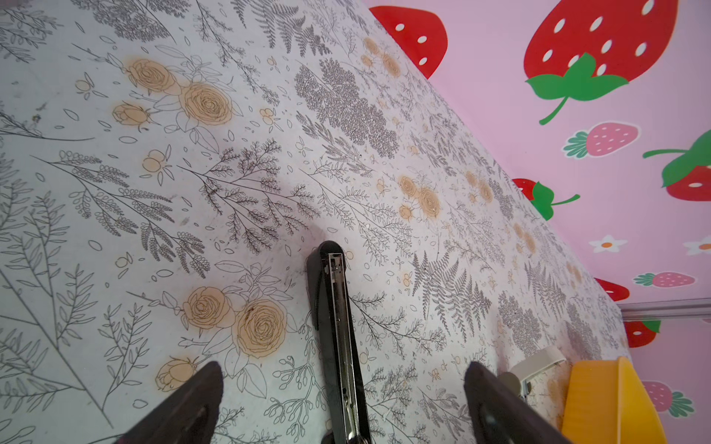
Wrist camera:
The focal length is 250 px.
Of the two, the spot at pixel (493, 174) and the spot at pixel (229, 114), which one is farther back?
The spot at pixel (493, 174) is more distant.
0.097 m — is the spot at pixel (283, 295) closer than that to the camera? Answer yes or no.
No
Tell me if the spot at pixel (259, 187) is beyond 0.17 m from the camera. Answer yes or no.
Yes
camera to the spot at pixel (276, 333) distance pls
Its depth is about 0.194 m.
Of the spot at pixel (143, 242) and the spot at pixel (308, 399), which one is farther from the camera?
The spot at pixel (308, 399) is more distant.
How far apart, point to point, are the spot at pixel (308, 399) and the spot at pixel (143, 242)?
Straight line: 0.159 m.
